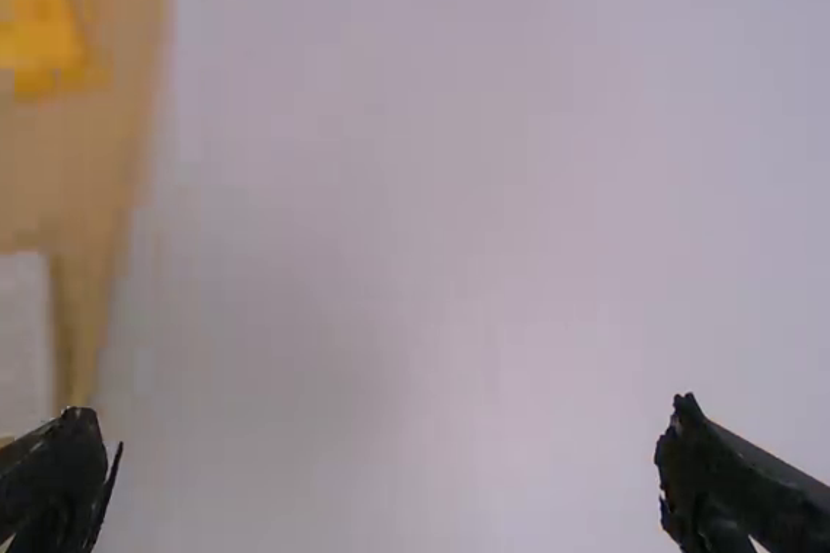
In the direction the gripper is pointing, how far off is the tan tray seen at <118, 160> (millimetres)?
About 149 mm
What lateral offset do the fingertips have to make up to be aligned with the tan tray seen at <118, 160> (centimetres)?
Left by 10 cm
